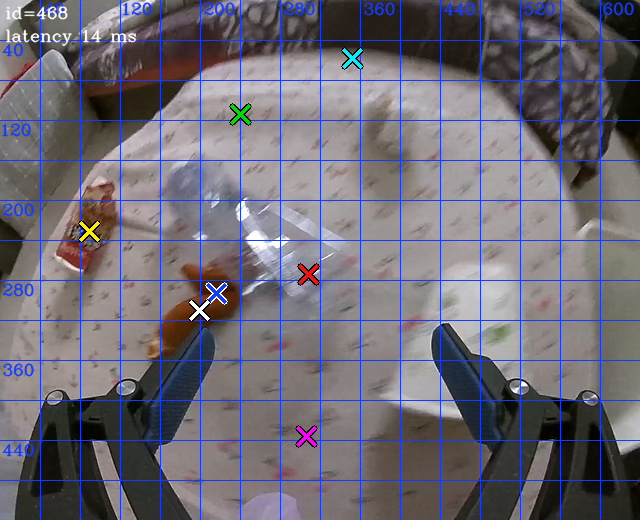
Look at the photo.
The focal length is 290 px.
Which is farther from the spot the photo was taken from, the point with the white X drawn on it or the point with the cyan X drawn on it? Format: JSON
{"value": "point with the cyan X drawn on it"}
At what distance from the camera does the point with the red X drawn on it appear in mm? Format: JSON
{"value_mm": 148}
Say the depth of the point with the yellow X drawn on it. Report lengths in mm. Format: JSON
{"value_mm": 215}
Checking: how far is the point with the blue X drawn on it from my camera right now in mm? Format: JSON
{"value_mm": 195}
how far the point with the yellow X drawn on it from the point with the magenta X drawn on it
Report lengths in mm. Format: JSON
{"value_mm": 263}
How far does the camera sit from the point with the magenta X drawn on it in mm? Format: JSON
{"value_mm": 154}
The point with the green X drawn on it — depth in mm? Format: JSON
{"value_mm": 297}
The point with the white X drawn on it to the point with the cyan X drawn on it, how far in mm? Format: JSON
{"value_mm": 378}
